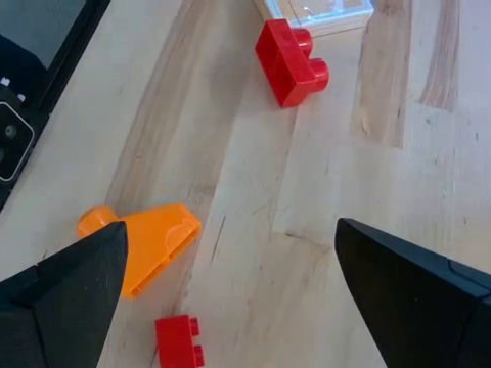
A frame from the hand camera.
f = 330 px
### Suppose the picture is spun 180°: on which side of the orange toy located at (163, 228) does the red block located at (297, 73) land, left or right?
Options: right | left
left

### Shifting the orange toy located at (163, 228) which way, right or left in the camera view, would widen the horizontal gap between it and the red block located at (297, 73)?
Options: left | right
left

